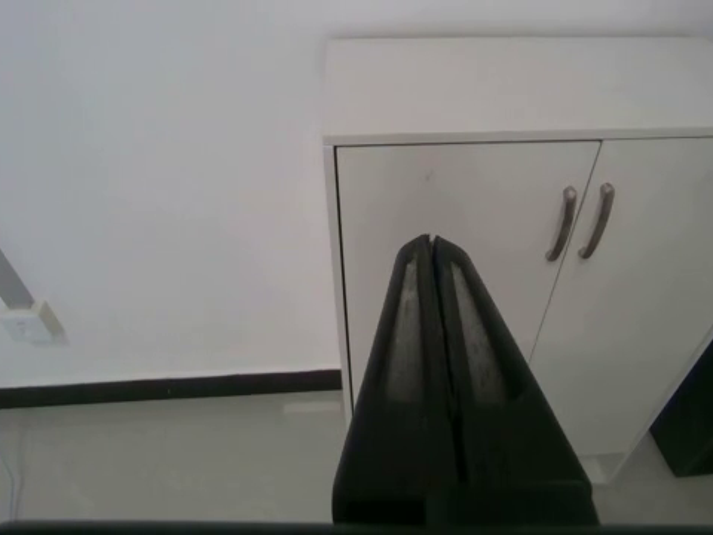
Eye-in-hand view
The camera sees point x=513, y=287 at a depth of 56.0cm.
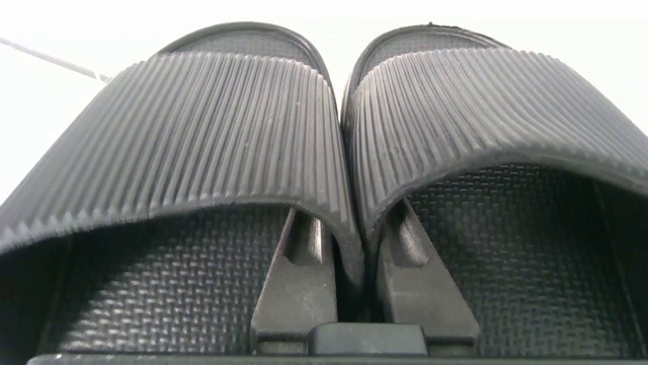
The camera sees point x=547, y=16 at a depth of 31.9cm.
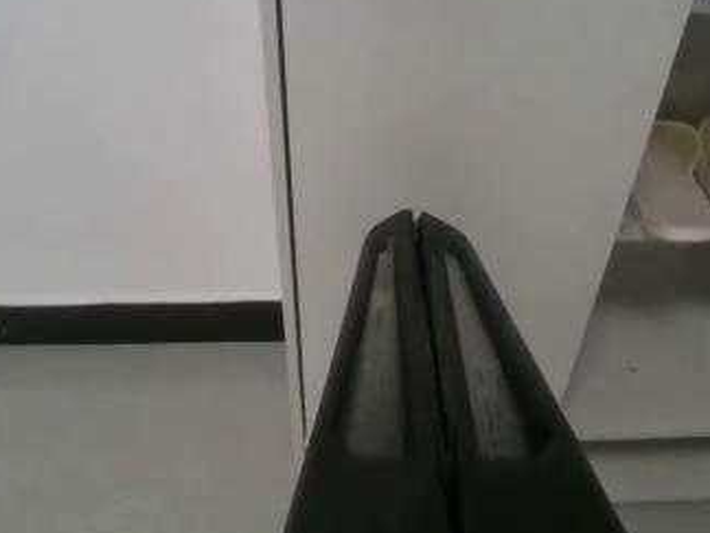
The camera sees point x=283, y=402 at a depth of 92.4cm.
